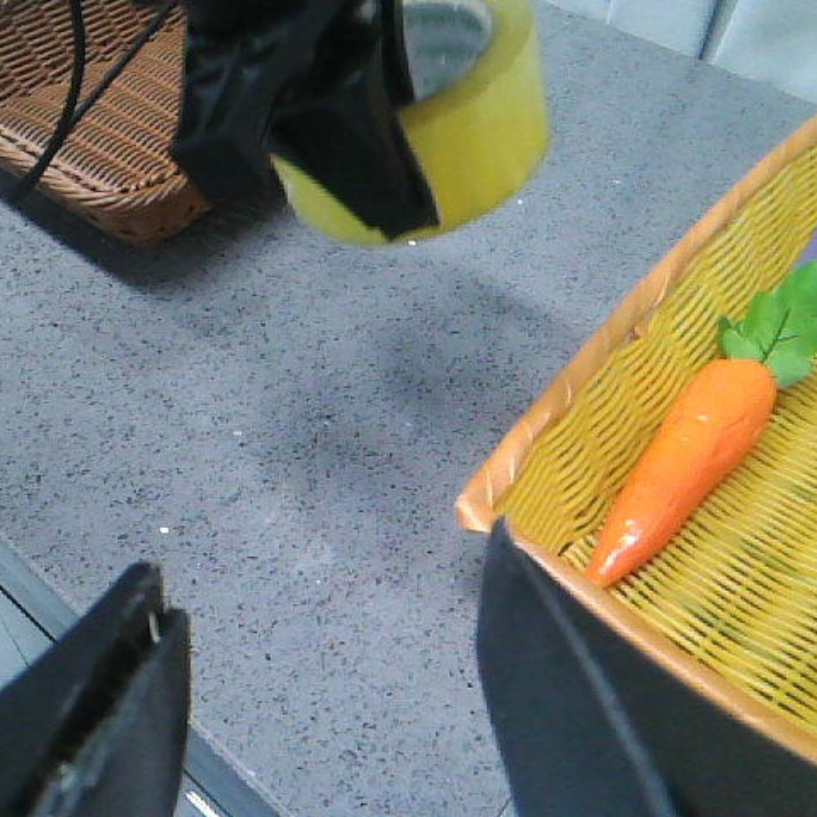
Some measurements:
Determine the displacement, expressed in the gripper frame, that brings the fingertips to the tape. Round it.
Right by 5 centimetres / up by 5 centimetres / forward by 20 centimetres
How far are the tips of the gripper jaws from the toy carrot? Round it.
31 centimetres
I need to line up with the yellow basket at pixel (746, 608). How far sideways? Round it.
Right by 18 centimetres
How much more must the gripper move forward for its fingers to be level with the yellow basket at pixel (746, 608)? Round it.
20 centimetres
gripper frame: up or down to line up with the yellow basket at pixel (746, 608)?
Down
